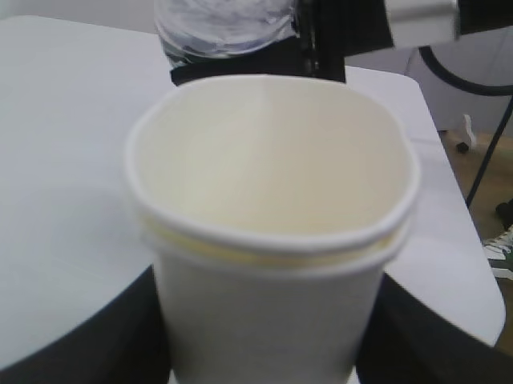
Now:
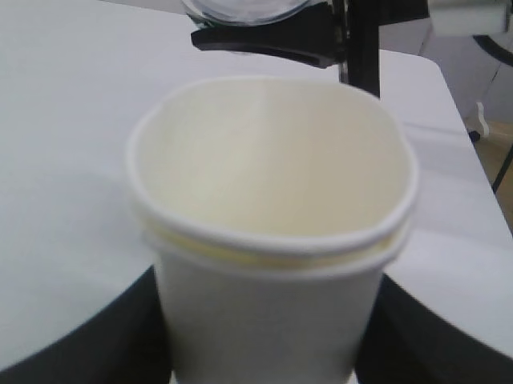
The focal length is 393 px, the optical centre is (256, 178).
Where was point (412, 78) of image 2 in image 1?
[393, 93]
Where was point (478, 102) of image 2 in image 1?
[465, 115]
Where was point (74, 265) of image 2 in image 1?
[71, 272]
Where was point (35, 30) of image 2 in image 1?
[33, 51]
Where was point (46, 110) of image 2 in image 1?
[44, 127]
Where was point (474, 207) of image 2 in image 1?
[446, 215]
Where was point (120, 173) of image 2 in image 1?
[115, 186]
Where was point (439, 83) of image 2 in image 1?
[419, 98]
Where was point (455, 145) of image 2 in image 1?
[431, 157]
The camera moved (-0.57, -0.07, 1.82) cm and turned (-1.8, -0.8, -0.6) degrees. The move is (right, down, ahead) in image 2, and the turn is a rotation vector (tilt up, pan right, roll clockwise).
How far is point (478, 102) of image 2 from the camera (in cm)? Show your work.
Same point in image 1: (465, 115)
Lens distortion: small
With the camera's turn undone = (465, 115) rotated by (1.8, 0.8, 0.6) degrees = (474, 104)
Disparity in x = 474 - 478 = -4 px, too small to triangulate
Depth ~ 148.9 cm
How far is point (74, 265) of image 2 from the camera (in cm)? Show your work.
Same point in image 1: (71, 272)
Lens distortion: small
With the camera's turn undone = (71, 272) rotated by (1.8, 0.8, 0.6) degrees = (78, 257)
Disparity in y = 257 - 265 = -8 px, too small to triangulate
Depth ~ 20.8 cm
